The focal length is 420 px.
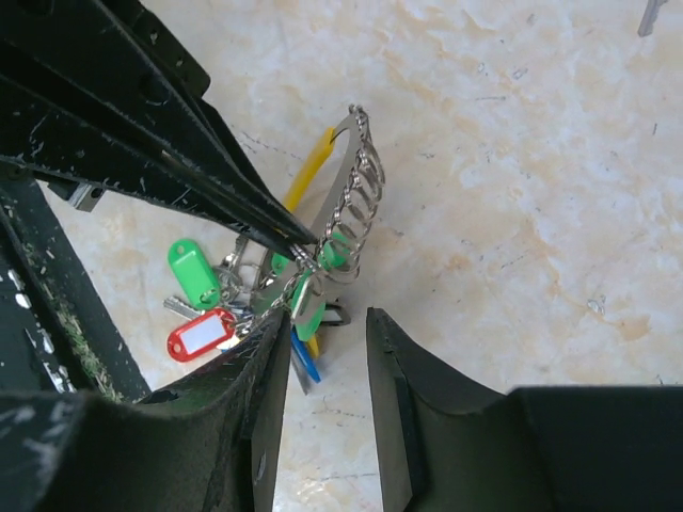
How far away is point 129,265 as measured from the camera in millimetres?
273

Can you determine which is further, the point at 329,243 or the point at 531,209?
the point at 531,209

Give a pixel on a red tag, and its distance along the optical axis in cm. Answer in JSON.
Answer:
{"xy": [200, 332], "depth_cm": 26.4}

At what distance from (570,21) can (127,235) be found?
32.3 cm

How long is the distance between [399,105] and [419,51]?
0.039m

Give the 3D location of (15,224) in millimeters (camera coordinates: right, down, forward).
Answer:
(-234, -25, 296)

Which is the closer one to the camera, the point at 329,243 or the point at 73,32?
the point at 73,32

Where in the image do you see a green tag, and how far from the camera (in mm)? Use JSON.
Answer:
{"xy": [193, 261], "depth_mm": 267}

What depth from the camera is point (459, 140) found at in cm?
26.8

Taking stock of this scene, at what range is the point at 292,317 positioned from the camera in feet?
0.565

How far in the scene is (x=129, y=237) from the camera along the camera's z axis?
27.5 centimetres

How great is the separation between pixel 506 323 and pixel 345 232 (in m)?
0.143

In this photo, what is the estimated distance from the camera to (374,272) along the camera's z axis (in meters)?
0.264

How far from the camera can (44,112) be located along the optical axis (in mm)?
106

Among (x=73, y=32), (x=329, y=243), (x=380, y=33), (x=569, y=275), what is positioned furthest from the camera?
(x=380, y=33)

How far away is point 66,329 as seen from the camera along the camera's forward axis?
28.7 centimetres

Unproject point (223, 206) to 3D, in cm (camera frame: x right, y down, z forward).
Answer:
(-4.1, -1.8, 14.5)

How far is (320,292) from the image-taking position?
173 millimetres

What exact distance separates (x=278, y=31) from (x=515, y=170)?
0.183 metres
